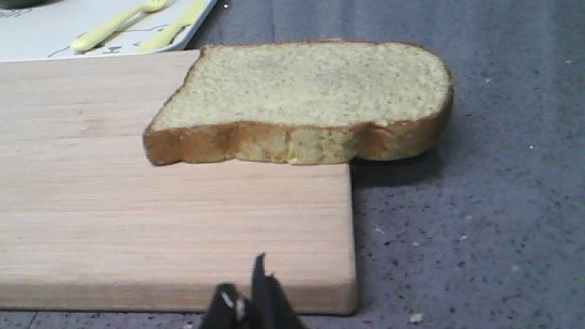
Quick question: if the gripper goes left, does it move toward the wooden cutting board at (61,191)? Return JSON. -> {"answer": true}
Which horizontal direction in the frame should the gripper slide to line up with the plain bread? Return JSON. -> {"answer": "right"}
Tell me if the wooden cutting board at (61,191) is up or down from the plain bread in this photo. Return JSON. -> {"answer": "down"}
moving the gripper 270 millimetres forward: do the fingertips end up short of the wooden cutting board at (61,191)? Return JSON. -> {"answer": false}
